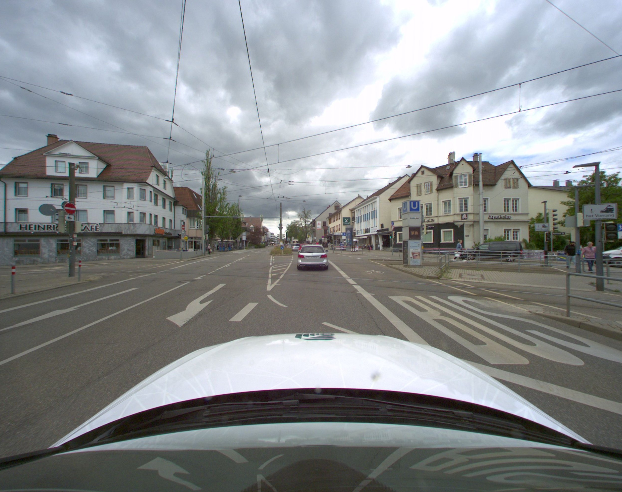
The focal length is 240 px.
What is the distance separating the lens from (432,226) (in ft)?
111

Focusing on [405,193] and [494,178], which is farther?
[405,193]

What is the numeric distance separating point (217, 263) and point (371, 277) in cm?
1503

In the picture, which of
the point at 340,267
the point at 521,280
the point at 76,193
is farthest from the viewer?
the point at 76,193

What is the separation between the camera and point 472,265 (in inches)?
615

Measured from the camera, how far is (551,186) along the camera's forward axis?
38.5 meters

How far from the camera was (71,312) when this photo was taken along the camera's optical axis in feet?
19.6

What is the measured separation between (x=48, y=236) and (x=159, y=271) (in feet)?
77.8

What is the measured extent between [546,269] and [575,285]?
6168 millimetres

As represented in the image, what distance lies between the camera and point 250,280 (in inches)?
415

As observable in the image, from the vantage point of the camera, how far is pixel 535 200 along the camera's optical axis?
128 ft

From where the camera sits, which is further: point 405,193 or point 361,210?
point 361,210

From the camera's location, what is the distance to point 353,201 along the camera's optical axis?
62.1 metres

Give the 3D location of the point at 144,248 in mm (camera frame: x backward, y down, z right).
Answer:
(-31033, 343, -21405)

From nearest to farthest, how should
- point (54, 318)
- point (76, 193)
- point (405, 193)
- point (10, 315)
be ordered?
point (54, 318), point (10, 315), point (76, 193), point (405, 193)

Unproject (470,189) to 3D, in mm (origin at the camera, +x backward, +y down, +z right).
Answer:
(-30174, -7009, 20029)

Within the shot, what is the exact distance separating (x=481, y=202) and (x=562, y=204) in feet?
54.3

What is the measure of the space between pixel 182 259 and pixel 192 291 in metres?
22.0

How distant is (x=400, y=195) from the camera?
3808cm

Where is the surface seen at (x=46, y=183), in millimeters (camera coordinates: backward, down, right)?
(-27937, -7114, -30793)

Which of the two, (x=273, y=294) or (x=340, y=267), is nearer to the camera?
(x=273, y=294)

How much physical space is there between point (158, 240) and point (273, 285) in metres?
33.3

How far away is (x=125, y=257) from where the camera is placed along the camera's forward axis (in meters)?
29.6
